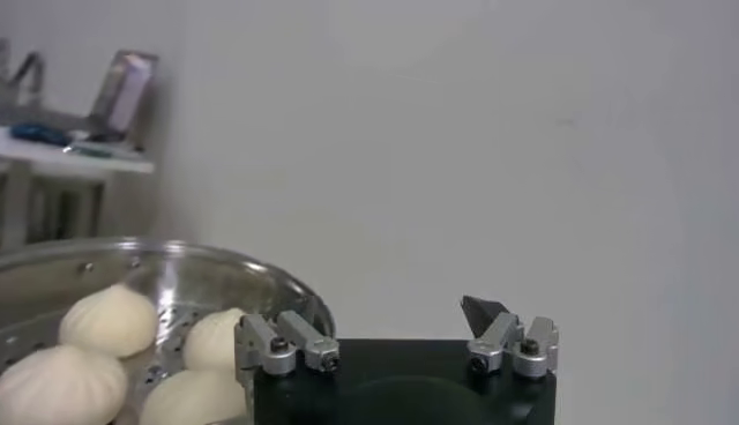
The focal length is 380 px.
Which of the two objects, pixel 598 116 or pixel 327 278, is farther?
pixel 327 278

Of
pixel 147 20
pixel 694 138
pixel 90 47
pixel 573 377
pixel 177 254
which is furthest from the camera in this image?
pixel 90 47

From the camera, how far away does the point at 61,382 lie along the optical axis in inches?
9.81

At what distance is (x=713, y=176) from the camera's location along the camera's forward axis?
1.046 feet

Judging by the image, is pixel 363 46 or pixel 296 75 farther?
pixel 296 75

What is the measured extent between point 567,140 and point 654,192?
0.09m

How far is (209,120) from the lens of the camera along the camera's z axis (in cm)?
95.4

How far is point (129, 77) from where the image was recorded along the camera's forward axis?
38.34 inches

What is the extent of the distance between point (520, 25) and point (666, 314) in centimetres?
34.1

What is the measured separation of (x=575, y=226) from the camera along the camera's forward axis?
38.7 cm

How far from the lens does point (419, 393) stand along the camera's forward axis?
0.428 ft

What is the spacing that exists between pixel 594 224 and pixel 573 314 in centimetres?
9.4

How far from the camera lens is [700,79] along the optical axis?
33.1 cm

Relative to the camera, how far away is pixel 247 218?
806 millimetres

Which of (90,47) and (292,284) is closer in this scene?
(292,284)

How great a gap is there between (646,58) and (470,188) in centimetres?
21.3

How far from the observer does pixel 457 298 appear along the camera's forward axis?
1.541 feet

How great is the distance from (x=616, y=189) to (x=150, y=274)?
508mm

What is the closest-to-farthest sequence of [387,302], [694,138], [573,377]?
[694,138] → [573,377] → [387,302]

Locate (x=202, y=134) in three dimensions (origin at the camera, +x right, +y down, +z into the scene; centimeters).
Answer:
(-44.2, -20.6, 97.3)

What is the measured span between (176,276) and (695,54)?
1.887ft

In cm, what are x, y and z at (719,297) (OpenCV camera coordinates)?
(28.7, 6.9, 31.1)

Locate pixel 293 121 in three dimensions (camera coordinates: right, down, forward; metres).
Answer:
(-0.152, -0.175, 0.717)
